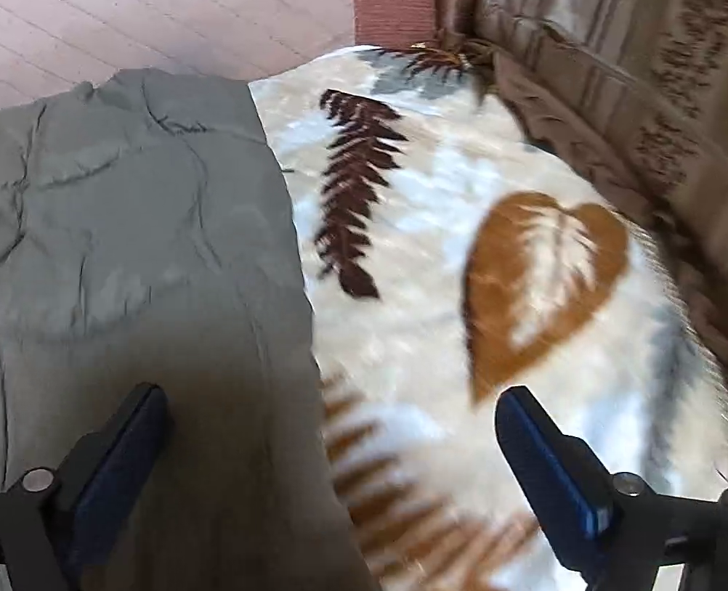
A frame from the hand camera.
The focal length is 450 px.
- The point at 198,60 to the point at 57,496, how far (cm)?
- 41.2 cm
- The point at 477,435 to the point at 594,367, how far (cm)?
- 7.8 cm
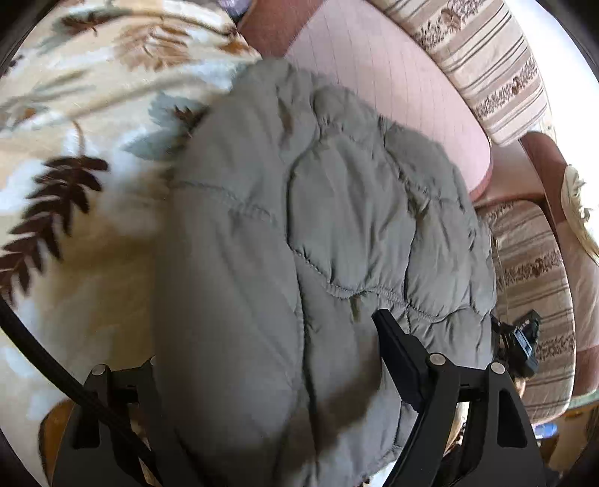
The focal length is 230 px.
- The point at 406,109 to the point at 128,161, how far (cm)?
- 46.8 cm
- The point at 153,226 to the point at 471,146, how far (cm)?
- 67.6 cm
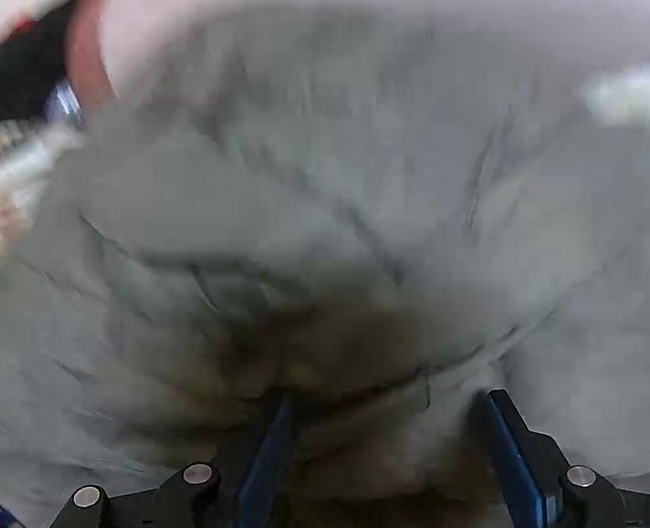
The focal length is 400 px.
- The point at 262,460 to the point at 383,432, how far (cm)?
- 4.8 cm
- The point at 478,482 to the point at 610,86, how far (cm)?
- 42.0 cm
